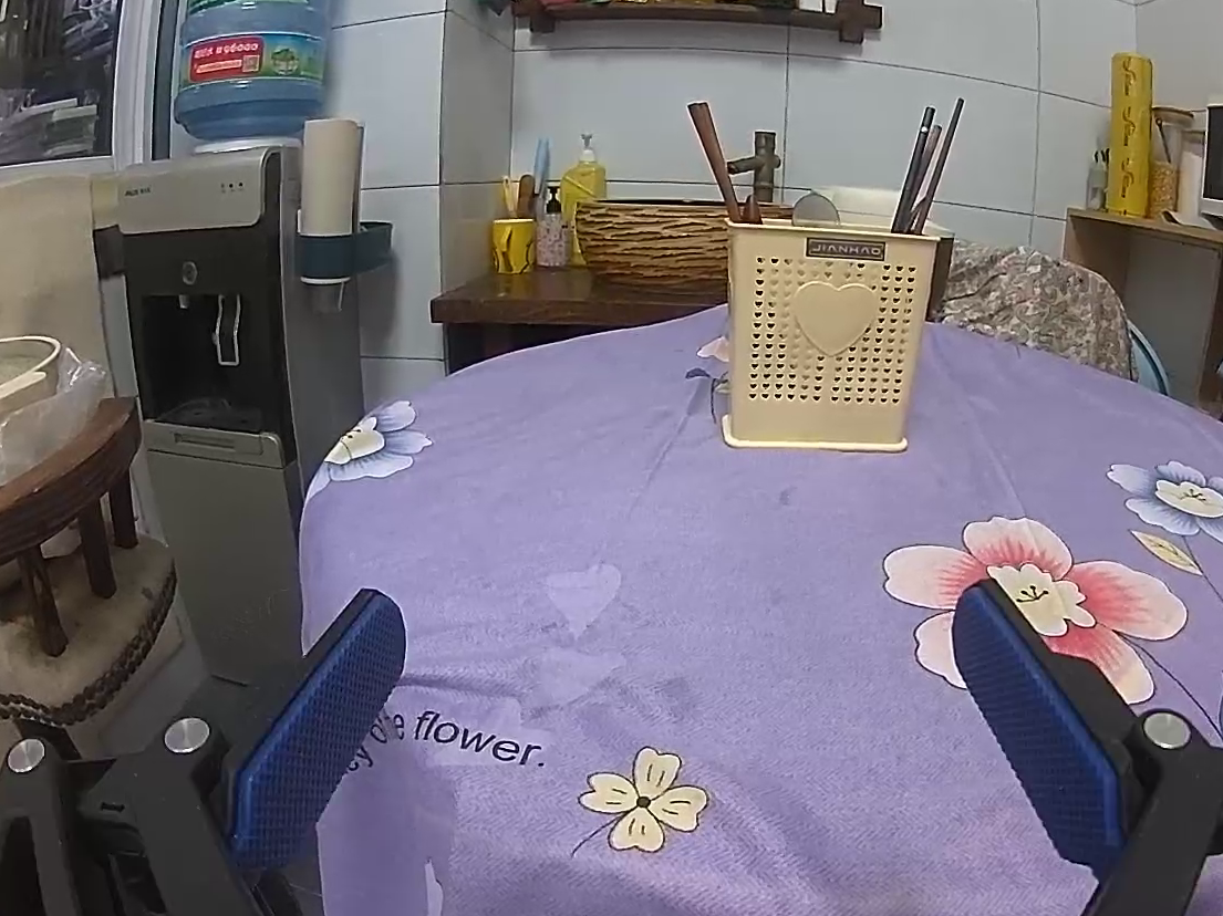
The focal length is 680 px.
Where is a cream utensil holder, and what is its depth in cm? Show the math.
Location: (822, 305)
Endpoints: (730, 333), (920, 339)
Size in the image = √((920 - 730)² + (339 - 333)²) = 190 px
Actual size ≈ 13.2 cm
Distance = focal length × actual size / size in the image = 680 × 13.2 / 190 = 47.2 cm
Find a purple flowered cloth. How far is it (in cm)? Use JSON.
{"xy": [681, 804], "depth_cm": 18.6}
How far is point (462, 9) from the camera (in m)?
1.004
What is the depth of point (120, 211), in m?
0.750
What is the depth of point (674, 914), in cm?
15.0
